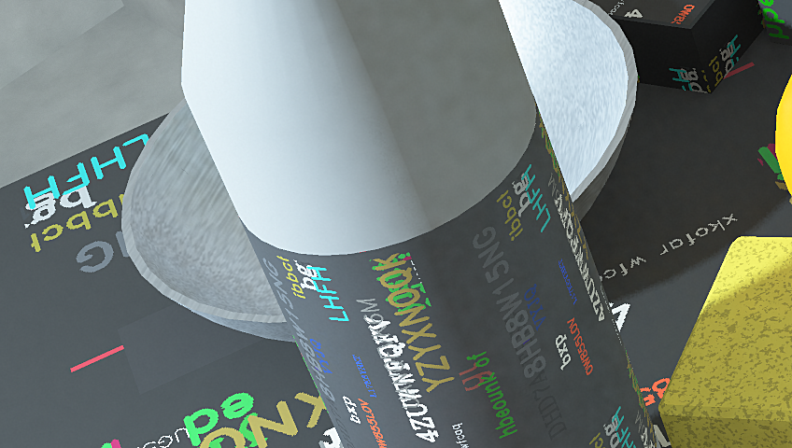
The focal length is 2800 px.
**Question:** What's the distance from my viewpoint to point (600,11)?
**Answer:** 88.2 cm.

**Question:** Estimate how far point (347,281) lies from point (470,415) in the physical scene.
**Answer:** 4.9 cm.

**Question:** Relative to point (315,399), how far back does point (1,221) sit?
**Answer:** 13.1 cm.

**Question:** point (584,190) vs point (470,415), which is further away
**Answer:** Point (584,190).

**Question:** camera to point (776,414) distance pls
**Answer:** 74.1 cm.

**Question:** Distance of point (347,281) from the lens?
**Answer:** 64.7 cm.

